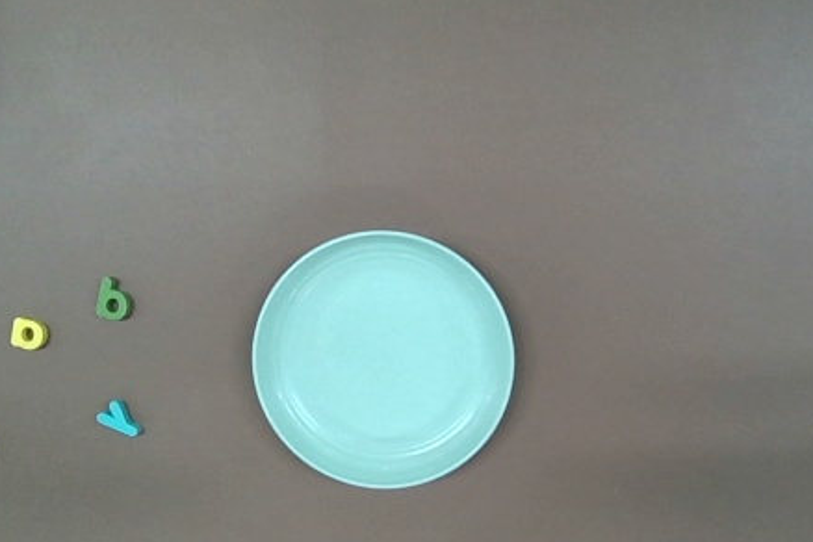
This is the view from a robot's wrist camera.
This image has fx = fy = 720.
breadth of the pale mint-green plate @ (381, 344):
197mm
